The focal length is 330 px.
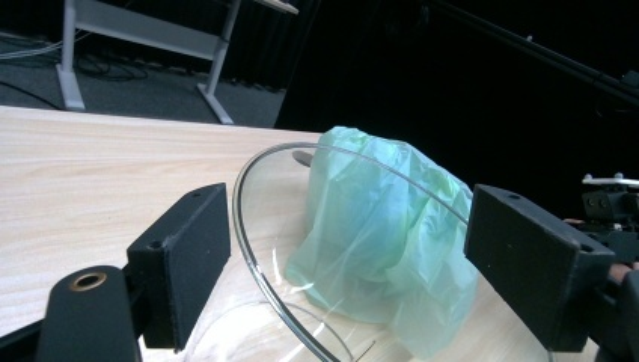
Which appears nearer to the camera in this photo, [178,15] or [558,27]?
[558,27]

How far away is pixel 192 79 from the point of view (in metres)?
2.311

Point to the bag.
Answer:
(377, 233)

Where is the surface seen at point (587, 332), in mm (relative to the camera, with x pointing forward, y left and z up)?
(68, -56, -32)

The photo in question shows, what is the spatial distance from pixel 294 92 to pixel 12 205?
1456mm

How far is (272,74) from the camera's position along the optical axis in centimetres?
267.6

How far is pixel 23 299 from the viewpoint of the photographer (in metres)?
0.212

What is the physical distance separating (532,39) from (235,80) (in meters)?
2.014

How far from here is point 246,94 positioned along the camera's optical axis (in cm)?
251.2

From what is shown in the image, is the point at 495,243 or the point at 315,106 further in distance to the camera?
the point at 315,106

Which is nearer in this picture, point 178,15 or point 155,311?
point 155,311

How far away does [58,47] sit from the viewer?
1.715 metres

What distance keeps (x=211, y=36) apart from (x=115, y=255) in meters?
2.035

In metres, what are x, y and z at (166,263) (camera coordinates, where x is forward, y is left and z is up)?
(0.067, 0.031, -0.017)

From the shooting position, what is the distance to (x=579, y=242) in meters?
0.065

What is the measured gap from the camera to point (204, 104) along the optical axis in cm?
207.9

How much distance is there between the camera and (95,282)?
6.2cm
